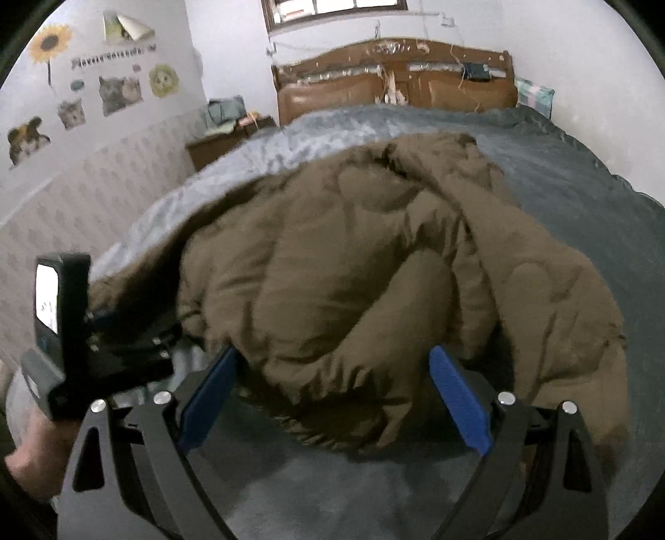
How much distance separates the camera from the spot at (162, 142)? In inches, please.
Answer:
57.8in.
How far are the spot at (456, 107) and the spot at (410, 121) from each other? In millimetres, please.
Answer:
597mm.
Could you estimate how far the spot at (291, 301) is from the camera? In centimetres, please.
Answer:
12.6cm.
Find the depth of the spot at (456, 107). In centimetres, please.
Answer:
134.8cm.
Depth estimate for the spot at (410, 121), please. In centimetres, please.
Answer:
114.2cm.
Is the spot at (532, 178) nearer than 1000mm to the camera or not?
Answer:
Yes.
